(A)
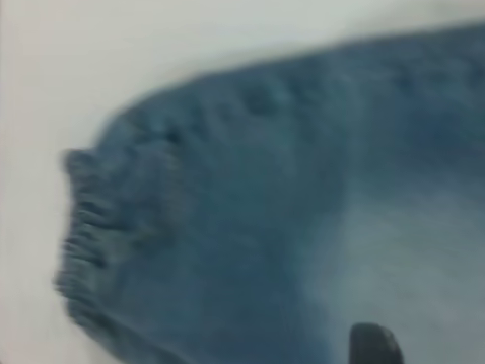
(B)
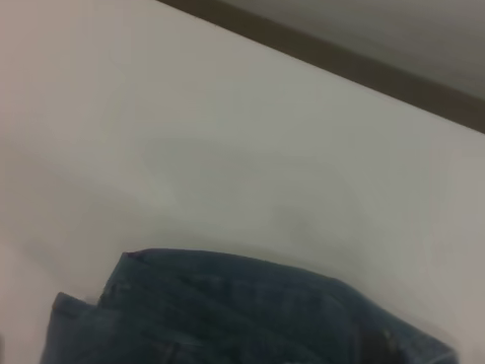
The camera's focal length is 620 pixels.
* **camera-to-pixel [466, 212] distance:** 40.8 centimetres
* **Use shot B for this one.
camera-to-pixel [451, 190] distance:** 41.6 centimetres
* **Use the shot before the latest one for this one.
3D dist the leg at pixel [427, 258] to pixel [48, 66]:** 45.2 centimetres
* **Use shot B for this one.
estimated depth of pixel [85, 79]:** 53.0 centimetres
